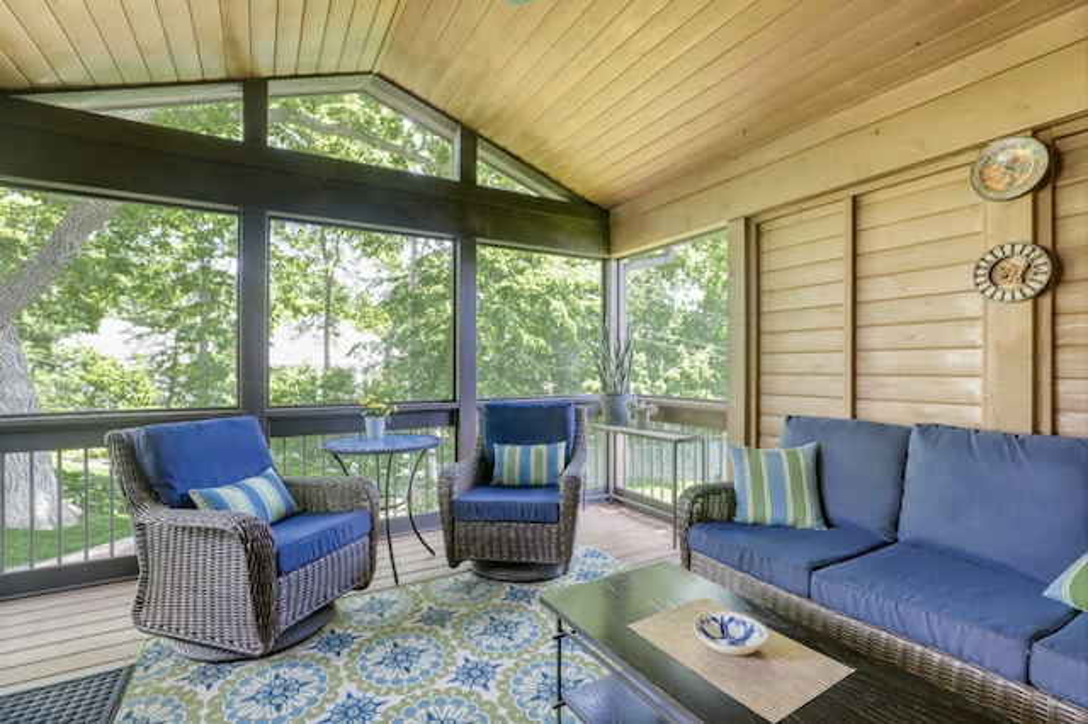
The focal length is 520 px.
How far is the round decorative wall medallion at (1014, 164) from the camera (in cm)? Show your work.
Endpoints: (970, 168), (1049, 168)
Physical size ≈ 35.8 cm
Apparent size = 1049 - 970 = 79 px
Depth = focal length × physical size / apparent size = 520 × 35.8 / 79 = 235.6 cm
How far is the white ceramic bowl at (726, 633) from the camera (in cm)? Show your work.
Endpoints: (694, 629), (767, 636)
Physical size ≈ 21.7 cm
Apparent size = √((767 - 694)² + (636 - 629)²) = 73 px
Depth = focal length × physical size / apparent size = 520 × 21.7 / 73 = 154.6 cm
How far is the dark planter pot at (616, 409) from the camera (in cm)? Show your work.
Endpoints: (615, 393), (616, 425)
Physical size ≈ 27.9 cm
Apparent size = √((616 - 615)² + (425 - 393)²) = 32 px
Depth = focal length × physical size / apparent size = 520 × 27.9 / 32 = 453.4 cm
